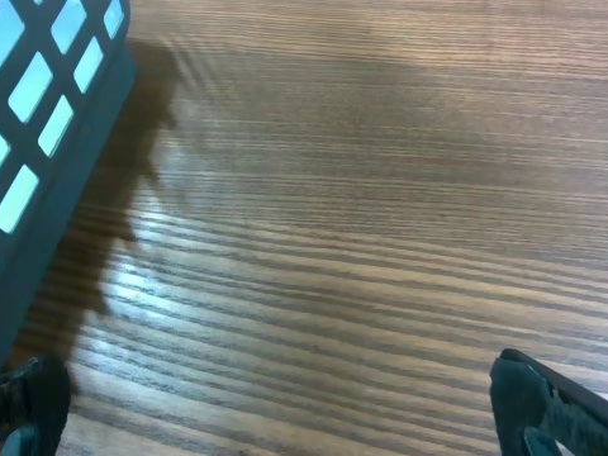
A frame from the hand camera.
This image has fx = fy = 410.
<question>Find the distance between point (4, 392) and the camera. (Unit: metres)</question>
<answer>0.071 m</answer>
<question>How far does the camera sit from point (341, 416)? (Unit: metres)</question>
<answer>0.168 m</answer>
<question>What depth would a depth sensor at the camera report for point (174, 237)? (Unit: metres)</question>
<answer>0.203 m</answer>
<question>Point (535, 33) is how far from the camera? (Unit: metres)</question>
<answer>0.261 m</answer>
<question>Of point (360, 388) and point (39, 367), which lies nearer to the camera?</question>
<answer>Point (39, 367)</answer>
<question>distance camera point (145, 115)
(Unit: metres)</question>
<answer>0.237 m</answer>
